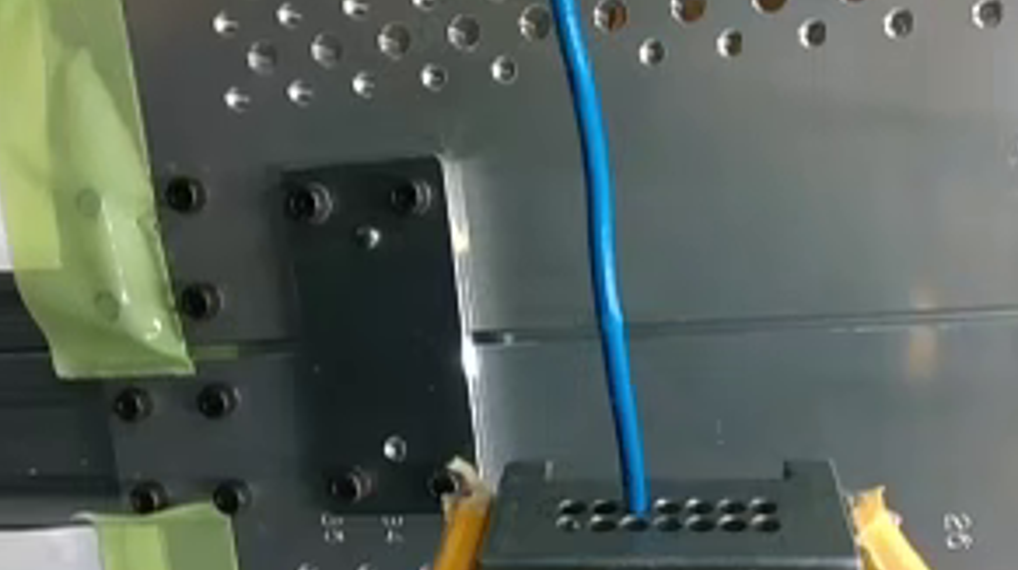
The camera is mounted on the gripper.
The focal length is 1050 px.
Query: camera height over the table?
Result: 26.9 cm
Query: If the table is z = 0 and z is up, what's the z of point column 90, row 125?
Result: 0.0 cm
